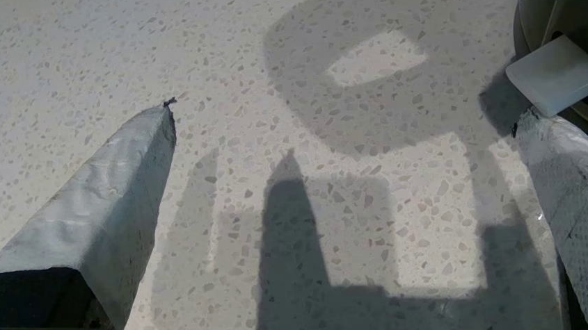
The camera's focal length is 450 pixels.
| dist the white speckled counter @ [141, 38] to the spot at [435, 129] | 6.4 inches |
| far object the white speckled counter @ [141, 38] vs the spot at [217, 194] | the white speckled counter @ [141, 38] |
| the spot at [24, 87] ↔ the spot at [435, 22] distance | 8.7 inches |
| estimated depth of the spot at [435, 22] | 7.8 inches |
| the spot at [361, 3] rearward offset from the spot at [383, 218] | 1.8 inches |
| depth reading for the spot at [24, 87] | 9.9 inches |
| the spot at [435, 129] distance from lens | 6.9 inches |
